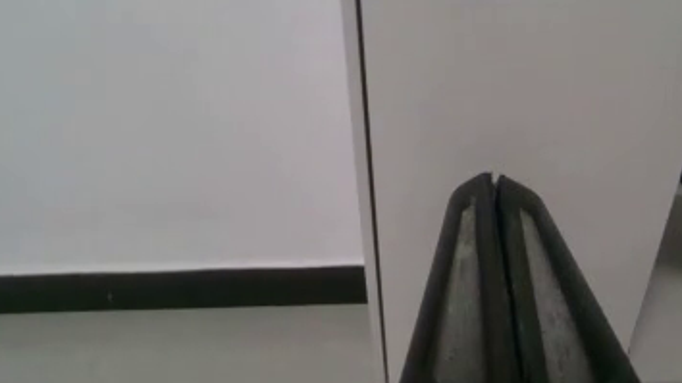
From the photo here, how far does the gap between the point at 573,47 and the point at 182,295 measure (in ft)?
2.32

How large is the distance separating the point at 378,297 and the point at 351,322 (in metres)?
0.39

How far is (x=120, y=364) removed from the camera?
914mm

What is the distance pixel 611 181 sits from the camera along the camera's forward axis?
1.555ft

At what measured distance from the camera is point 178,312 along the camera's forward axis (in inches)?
38.33

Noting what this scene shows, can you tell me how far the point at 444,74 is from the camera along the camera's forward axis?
0.42 meters

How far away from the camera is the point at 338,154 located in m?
0.81

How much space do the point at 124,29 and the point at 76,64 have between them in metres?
0.07

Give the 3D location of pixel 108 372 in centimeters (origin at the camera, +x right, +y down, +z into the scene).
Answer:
(-31.1, 24.8, 90.8)

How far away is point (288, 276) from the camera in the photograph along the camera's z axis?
0.92m

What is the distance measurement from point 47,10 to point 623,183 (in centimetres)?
61.2

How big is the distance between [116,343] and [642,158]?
766mm

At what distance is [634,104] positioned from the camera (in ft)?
1.42

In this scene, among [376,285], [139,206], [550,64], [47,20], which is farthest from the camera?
[139,206]

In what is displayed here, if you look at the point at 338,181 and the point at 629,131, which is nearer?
the point at 629,131

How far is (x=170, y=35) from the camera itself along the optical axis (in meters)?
0.73

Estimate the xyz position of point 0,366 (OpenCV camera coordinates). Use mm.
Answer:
(-459, 242, 936)

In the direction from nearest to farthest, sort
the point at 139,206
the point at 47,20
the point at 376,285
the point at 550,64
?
the point at 550,64 → the point at 376,285 → the point at 47,20 → the point at 139,206

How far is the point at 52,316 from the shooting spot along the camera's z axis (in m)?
0.99

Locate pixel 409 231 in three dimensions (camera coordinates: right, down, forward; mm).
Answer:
(56, 33, 507)

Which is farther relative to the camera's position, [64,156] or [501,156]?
[64,156]

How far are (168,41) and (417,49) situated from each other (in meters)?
0.41

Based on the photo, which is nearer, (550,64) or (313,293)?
(550,64)
